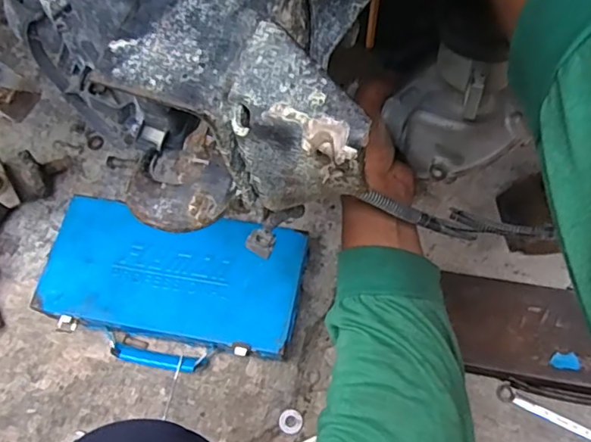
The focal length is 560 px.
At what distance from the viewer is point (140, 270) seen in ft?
2.207

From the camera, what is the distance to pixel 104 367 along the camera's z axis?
68.5 centimetres

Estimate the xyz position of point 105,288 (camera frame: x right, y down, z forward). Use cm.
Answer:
(-22.5, 8.0, 66.4)

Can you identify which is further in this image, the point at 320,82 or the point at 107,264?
the point at 107,264

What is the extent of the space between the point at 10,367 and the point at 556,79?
68.3 centimetres

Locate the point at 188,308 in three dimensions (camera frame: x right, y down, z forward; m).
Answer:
(-0.125, 0.102, 0.652)

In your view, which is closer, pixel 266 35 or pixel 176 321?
pixel 266 35

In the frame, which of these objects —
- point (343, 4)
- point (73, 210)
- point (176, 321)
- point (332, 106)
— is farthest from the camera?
point (73, 210)

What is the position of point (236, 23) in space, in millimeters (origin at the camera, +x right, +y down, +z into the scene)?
(-27, -92, 259)

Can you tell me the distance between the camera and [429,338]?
39.1 centimetres

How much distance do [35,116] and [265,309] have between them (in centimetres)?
46.8

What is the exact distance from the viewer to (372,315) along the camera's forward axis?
0.396 meters

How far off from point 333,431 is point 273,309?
0.896ft

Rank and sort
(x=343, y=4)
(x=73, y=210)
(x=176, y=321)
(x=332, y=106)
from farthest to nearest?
(x=73, y=210), (x=176, y=321), (x=343, y=4), (x=332, y=106)

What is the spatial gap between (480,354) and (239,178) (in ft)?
1.492

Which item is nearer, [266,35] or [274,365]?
[266,35]

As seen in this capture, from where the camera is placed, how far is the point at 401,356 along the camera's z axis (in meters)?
0.382

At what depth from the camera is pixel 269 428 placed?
2.164ft

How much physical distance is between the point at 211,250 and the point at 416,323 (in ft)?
1.133

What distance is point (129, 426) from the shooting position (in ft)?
1.146

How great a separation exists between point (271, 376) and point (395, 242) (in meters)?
0.306

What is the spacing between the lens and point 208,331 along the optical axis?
640 mm

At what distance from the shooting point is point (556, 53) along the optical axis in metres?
0.222
